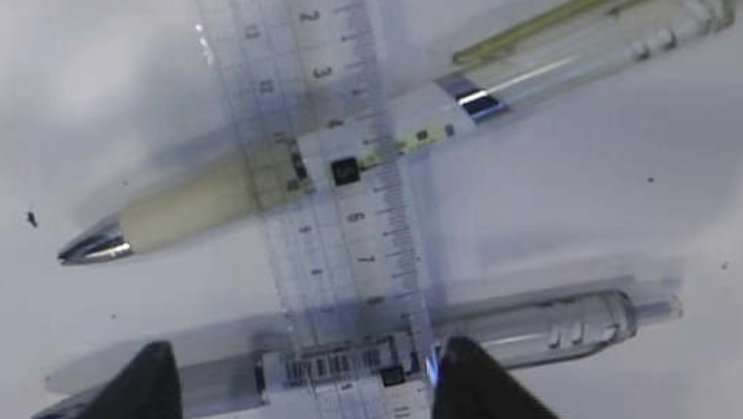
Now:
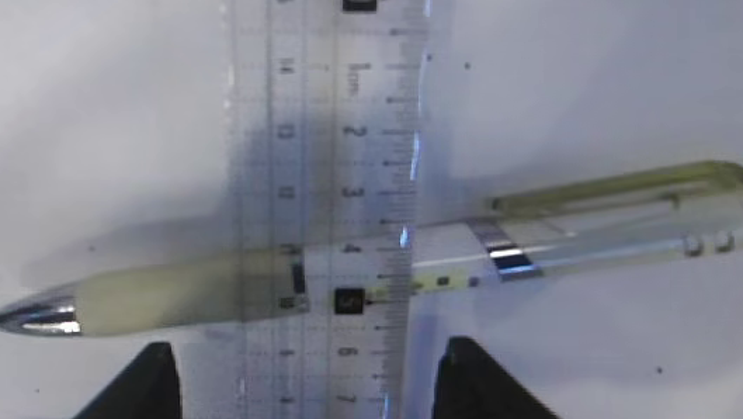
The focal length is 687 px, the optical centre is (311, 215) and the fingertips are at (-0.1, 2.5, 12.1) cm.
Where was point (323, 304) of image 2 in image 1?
[324, 179]
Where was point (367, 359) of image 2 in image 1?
[374, 219]
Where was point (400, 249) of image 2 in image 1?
[377, 114]
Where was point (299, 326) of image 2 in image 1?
[308, 203]
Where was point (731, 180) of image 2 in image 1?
out of view
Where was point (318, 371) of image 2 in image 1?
[335, 240]
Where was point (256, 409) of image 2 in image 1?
[292, 285]
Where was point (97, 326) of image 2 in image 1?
[144, 244]
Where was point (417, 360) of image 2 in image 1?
[420, 212]
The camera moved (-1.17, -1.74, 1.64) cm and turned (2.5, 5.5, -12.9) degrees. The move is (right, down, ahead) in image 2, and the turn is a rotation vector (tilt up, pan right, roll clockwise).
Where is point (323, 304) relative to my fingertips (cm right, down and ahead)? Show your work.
Match in image 1: (324, 179)
Lens distortion: small
With the camera's turn undone = (324, 179) rotated by (-2.5, -5.5, 12.9) degrees = (263, 205)
Disparity in y = 205 - 304 = -99 px
Pixels from centre = 205 - 215 = -10 px
Depth = (focal length * move down - pixels from centre * move ahead) / disparity = (687 * (-1.74) - (-10) * 1.64) / (-99) = (-1195.38 - (-16.4)) / (-99) = -1178.98 / (-99) = 11.9 cm
Right of the camera = (x - centre x) * depth / focal length = (323 - 311) * 11.9 / 687 = 0.2 cm
Down from the camera = (y - centre y) * depth / focal length = (304 - 215) * 11.9 / 687 = 1.5 cm
From the fingertips = (right, down, depth) - fingertips = (0.2, 1.5, 11.9) - (-0.1, 2.5, 12.1) = (0.3, -1.0, -0.2) cm
Between the fingers? maybe
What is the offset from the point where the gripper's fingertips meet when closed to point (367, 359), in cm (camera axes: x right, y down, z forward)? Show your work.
Match in image 1: (374, 219)
Lens distortion: small
With the camera's turn undone = (374, 219) rotated by (-2.5, -5.5, 12.9) degrees = (303, 255)
Disparity in y = 255 - 359 = -104 px
Pixels from centre = 255 - 215 = 40 px
Depth = (focal length * move down - pixels from centre * move ahead) / disparity = (687 * (-1.74) - 40 * 1.64) / (-104) = (-1195.38 - 65.6) / (-104) = -1260.98 / (-104) = 12.1 cm
Right of the camera = (x - centre x) * depth / focal length = (367 - 311) * 12.1 / 687 = 1.0 cm
Down from the camera = (y - centre y) * depth / focal length = (359 - 215) * 12.1 / 687 = 2.5 cm
From the fingertips = (right, down, depth) - fingertips = (1.0, 2.5, 12.1) - (-0.1, 2.5, 12.1) = (1.1, 0.0, 0.0) cm
Between the fingers? yes
